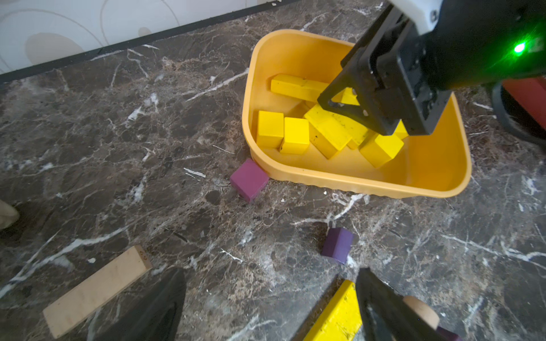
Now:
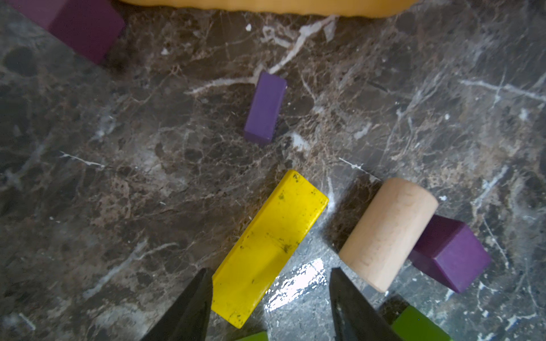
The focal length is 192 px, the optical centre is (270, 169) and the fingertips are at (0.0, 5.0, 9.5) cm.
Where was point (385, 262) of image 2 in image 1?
out of view
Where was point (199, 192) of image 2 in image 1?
[292, 286]
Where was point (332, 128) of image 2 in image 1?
[370, 255]
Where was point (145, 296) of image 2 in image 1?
out of view
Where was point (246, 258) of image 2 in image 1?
[323, 339]
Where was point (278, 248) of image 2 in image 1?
[342, 334]
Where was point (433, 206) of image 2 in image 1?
[436, 319]
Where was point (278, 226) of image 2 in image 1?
[343, 319]
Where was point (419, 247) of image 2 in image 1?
out of view
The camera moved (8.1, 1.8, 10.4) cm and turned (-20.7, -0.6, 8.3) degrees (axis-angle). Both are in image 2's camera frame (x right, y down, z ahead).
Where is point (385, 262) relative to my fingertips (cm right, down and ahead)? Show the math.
Same point in image 1: out of view, so can't triangulate
Depth by eye: about 10.6 cm
Right of the camera: about 6.4 cm
Down from the camera: about 4.9 cm
Offset = (right, down, depth) - fingertips = (6.4, 4.9, 10.6) - (0.0, 5.0, 9.5) = (6.4, -0.1, 1.1) cm
Between the fingers? no
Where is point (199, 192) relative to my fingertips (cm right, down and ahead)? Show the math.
Same point in image 1: (292, 286)
Lens distortion: small
With the camera's turn undone = (292, 286) rotated by (20.7, 0.6, -8.3) degrees = (301, 202)
Disparity in x = 301 - 199 = 102 px
Pixels from centre = 301 - 270 = 31 px
Depth = (focal length * move right - pixels from centre * move ahead) / disparity = (192 * 8.1 - 31 * 10.4) / 102 = (1555.2 - 322.4) / 102 = 1232.8 / 102 = 12.1 cm
Right of the camera = (x - centre x) * depth / focal length = (199 - 270) * 12.1 / 192 = -4.5 cm
Down from the camera = (y - centre y) * depth / focal length = (192 - 169) * 12.1 / 192 = 1.4 cm
Offset = (right, down, depth) - fingertips = (-4.5, 1.4, 12.1) - (0.0, 5.0, 9.5) = (-4.5, -3.6, 2.6) cm
Between the fingers? no
